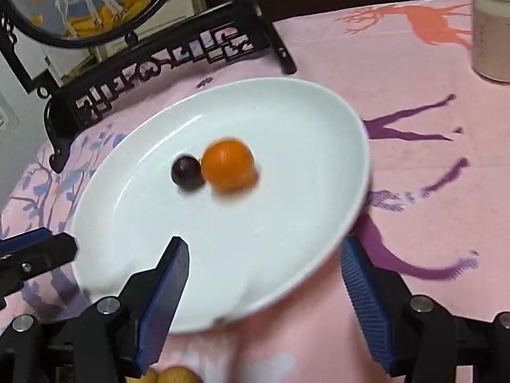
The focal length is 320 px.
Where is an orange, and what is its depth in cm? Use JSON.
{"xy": [229, 168], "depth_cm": 23.1}
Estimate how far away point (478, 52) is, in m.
0.253
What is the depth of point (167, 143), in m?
0.327
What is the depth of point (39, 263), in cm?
14.0
